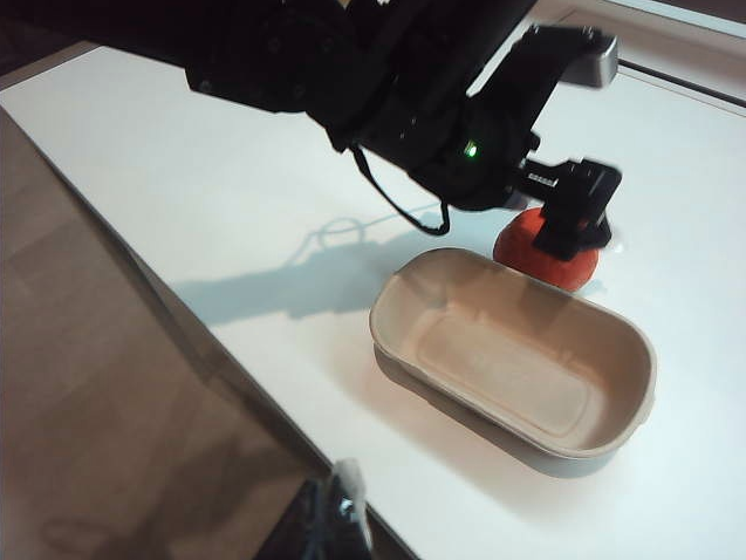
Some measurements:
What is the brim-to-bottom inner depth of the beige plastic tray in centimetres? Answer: 5
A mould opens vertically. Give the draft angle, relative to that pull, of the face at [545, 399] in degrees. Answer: 89
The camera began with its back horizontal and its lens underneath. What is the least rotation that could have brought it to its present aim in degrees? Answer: 40
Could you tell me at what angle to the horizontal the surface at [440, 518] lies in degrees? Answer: 0
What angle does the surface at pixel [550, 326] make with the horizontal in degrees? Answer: 73
